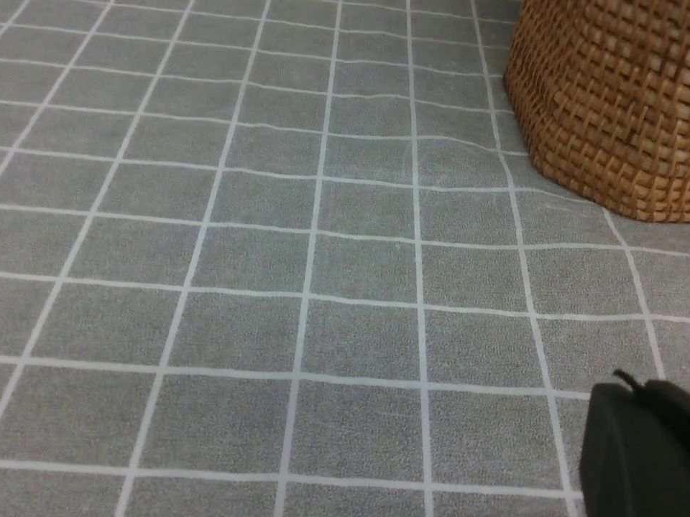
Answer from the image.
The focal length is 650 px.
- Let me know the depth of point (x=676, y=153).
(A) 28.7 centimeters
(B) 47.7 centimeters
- (A)
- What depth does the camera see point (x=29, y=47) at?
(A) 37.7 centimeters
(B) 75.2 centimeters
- (A)
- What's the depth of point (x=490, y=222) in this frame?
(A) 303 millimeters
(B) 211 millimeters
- (A)
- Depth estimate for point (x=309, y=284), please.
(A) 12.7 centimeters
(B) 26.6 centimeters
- (B)
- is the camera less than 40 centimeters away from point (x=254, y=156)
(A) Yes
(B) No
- (A)
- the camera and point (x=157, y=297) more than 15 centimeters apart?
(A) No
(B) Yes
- (B)
